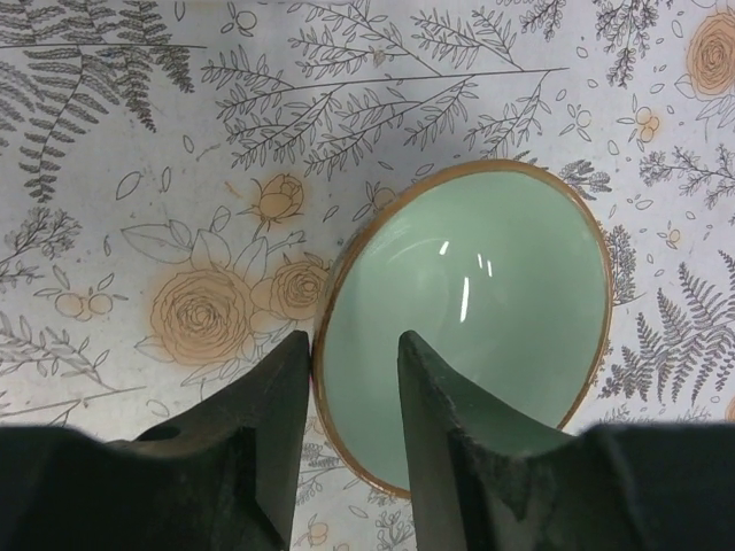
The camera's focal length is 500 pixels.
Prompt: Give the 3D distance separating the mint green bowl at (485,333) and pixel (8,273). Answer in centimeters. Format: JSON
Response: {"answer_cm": 17.6}

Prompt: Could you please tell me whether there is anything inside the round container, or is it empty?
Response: It is empty.

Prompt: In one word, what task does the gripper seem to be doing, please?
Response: Grasping

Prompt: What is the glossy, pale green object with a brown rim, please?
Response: A bowl

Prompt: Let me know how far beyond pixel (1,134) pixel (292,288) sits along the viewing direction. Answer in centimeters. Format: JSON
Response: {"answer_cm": 4.9}

